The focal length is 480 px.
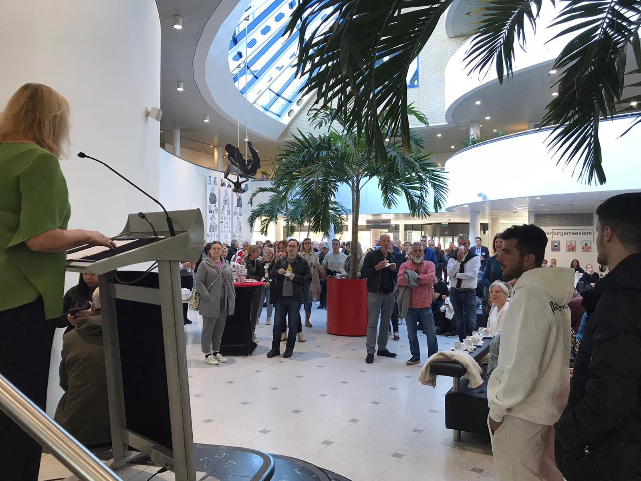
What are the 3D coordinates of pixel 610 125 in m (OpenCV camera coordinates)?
(6.92, -2.75, 11.36)

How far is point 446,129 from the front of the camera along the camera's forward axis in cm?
2062

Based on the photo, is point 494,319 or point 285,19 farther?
point 285,19

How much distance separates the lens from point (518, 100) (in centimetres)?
1583

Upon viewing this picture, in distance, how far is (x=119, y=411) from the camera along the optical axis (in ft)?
7.77

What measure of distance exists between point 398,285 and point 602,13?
4174mm

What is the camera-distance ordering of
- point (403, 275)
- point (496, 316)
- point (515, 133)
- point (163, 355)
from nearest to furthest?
point (163, 355) < point (496, 316) < point (403, 275) < point (515, 133)

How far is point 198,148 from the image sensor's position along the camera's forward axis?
26.3m

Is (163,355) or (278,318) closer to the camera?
(163,355)

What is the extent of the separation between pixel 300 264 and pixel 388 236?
1351mm

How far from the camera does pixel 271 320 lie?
10.2 meters

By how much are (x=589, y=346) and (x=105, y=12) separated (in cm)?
464

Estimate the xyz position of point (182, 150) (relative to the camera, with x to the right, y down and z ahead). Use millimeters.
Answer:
(-7628, -5008, 26406)

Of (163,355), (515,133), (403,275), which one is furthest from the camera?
(515,133)

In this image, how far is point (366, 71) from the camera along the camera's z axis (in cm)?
216

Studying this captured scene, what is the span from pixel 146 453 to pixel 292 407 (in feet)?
8.28

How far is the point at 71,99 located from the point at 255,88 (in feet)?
53.6

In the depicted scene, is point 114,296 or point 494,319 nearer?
point 114,296

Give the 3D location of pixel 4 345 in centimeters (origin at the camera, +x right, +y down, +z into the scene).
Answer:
(-108, 36, 163)

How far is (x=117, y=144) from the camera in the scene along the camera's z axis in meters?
4.66

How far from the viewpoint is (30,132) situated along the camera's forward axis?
1.79 m

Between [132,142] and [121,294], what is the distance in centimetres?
323

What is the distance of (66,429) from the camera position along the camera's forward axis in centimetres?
310
